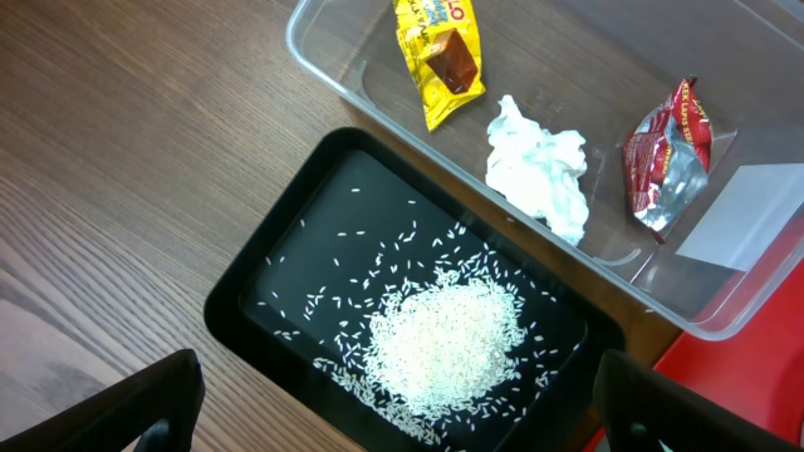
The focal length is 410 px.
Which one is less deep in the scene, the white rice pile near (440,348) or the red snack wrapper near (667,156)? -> The red snack wrapper
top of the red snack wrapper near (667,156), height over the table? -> About 0.051 m
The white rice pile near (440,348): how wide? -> About 0.132 m
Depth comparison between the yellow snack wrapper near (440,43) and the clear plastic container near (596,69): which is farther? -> The clear plastic container
